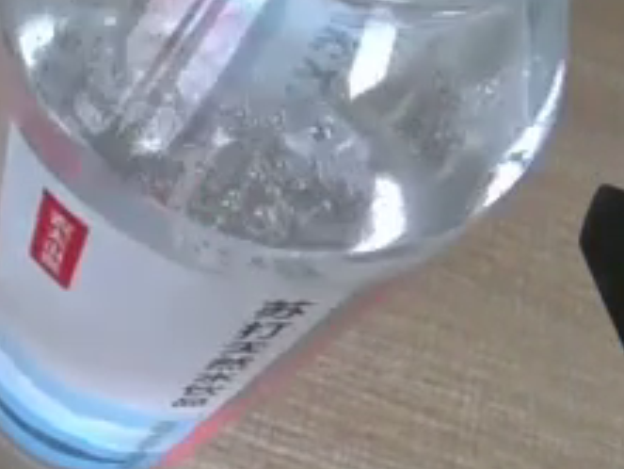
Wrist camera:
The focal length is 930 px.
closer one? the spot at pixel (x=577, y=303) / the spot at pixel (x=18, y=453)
the spot at pixel (x=18, y=453)
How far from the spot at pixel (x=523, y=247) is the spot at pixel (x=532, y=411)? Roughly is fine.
approx. 2 inches
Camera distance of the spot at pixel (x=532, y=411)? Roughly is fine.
approx. 11 inches
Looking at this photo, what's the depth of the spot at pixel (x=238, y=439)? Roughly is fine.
approx. 9 inches
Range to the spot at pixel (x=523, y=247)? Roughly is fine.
approx. 12 inches
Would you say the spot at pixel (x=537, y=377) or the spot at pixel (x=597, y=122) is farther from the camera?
the spot at pixel (x=597, y=122)
